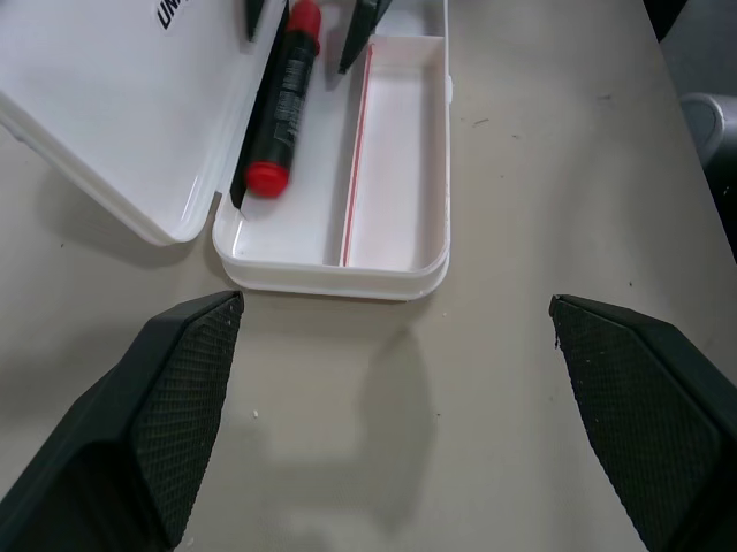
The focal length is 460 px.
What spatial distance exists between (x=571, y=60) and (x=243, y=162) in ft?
0.559

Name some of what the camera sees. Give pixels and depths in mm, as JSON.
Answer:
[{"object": "red marker", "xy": [279, 100], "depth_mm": 185}]

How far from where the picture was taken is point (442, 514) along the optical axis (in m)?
0.126

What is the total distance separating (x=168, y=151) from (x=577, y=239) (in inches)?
5.92

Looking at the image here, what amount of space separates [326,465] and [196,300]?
0.227 feet

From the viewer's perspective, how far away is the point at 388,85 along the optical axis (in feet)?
0.700

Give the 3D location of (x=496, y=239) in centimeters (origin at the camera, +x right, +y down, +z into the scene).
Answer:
(4.9, -1.5, 17.1)

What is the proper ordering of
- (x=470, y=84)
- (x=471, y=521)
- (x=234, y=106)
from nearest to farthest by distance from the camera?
(x=471, y=521) < (x=234, y=106) < (x=470, y=84)

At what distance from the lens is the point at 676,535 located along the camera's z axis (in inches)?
2.49

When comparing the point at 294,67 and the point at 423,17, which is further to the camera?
the point at 423,17

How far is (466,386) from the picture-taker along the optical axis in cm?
14.3

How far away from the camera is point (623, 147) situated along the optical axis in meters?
0.194

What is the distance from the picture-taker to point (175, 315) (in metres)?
0.081

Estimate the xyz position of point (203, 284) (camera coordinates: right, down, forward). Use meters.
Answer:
(-0.059, 0.002, 0.166)

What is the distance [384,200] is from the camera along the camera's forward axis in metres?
0.178

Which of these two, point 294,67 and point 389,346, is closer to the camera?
point 389,346

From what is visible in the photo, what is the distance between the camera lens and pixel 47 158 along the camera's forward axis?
0.108m

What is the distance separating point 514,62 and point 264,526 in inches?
8.92
